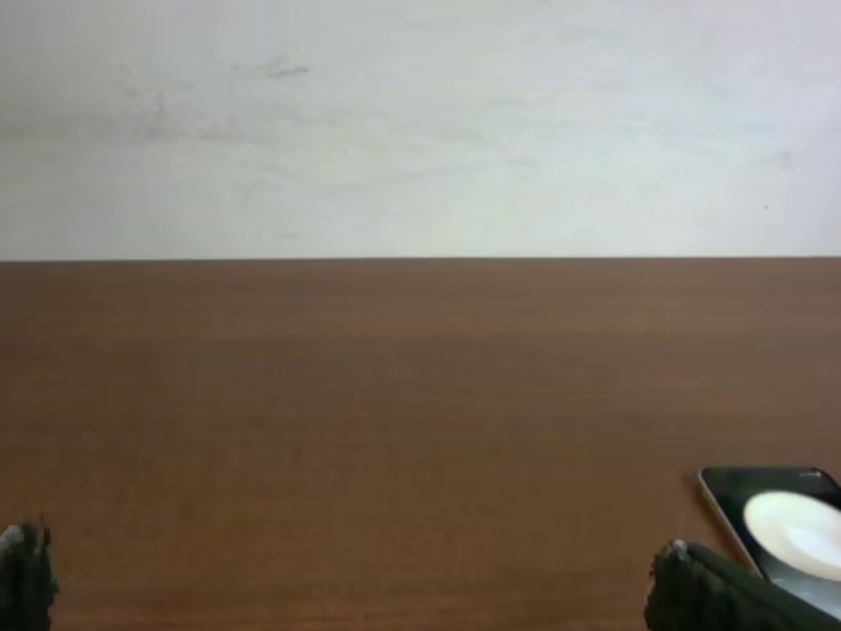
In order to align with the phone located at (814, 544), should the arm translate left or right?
right
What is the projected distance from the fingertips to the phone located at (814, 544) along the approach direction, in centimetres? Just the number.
16.7
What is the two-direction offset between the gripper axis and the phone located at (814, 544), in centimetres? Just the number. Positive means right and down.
21.8, 15.3
